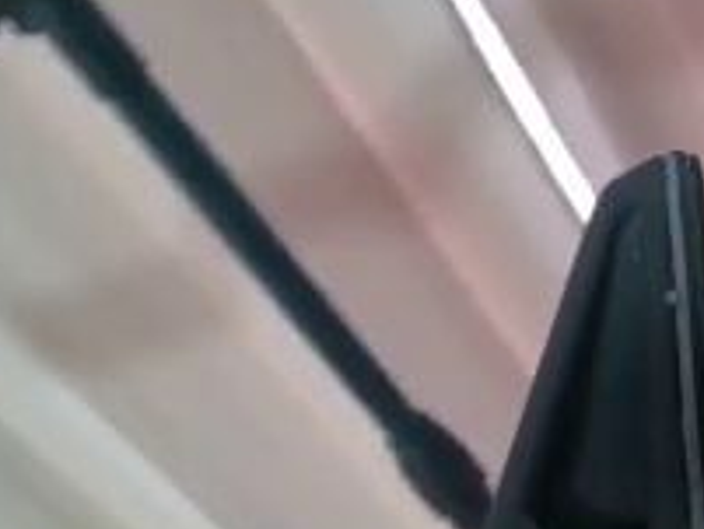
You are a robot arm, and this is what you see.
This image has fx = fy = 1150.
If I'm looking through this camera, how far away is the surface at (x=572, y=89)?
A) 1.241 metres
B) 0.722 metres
B)
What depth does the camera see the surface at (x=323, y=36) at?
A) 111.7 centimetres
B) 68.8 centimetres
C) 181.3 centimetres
B)
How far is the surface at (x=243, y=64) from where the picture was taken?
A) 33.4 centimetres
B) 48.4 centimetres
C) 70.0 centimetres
C)
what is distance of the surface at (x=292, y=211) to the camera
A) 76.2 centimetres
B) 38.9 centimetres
A)
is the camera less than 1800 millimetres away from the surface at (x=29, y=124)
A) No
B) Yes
B)
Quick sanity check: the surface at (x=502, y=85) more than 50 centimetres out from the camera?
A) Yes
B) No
A)
